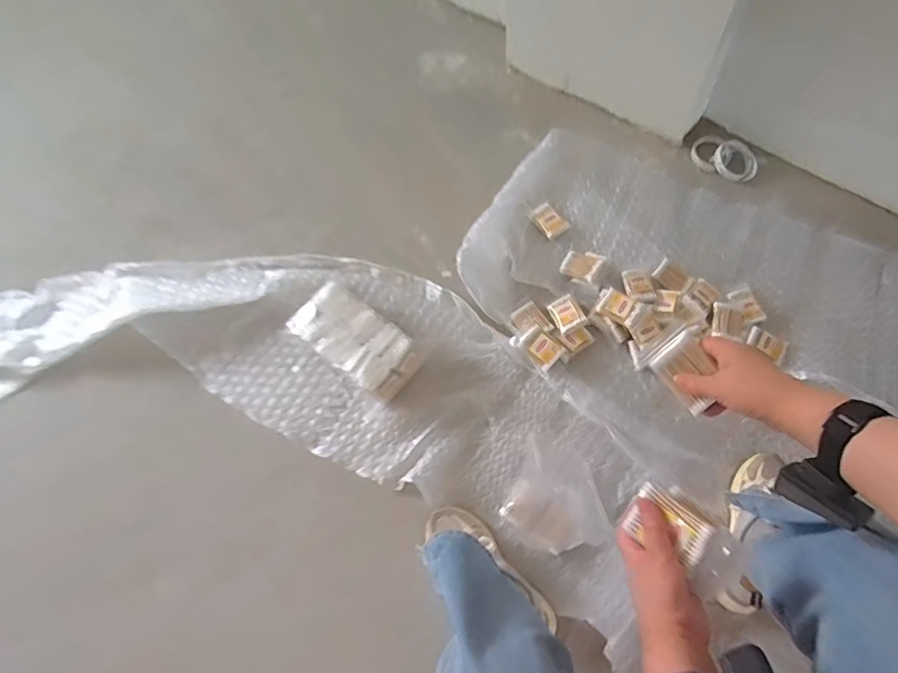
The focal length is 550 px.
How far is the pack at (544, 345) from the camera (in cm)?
101.2
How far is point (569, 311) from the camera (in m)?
1.028
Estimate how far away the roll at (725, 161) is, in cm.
119.0
